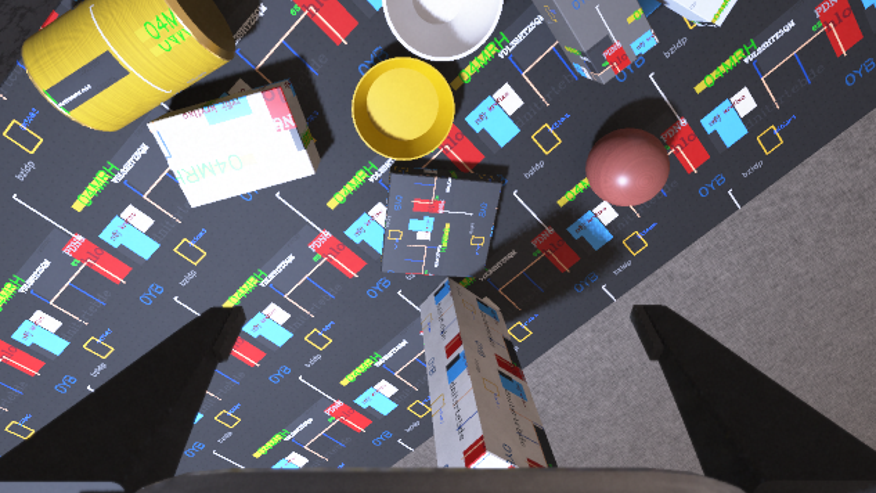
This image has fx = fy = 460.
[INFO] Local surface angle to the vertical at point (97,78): 78°
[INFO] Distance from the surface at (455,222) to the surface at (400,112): 108 mm
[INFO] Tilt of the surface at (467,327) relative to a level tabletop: 90°
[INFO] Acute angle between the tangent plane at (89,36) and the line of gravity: 69°
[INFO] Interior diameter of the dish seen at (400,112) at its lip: 79 mm
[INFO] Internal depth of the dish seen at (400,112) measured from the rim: 21 mm
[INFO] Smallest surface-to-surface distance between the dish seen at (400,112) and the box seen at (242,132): 41 mm
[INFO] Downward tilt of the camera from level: 60°
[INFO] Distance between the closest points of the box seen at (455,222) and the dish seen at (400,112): 14 mm
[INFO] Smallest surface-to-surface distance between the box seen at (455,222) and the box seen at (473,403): 13 mm
